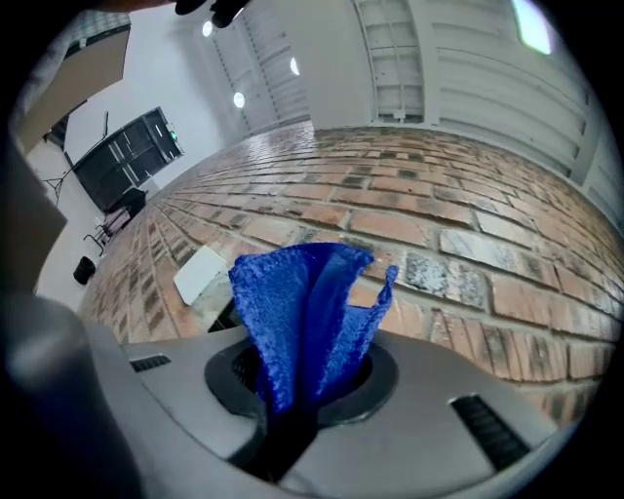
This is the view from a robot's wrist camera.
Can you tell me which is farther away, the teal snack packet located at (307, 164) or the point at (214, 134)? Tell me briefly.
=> There isn't a teal snack packet in this view.
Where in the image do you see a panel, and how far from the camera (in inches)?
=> (200, 276), 7.7 inches
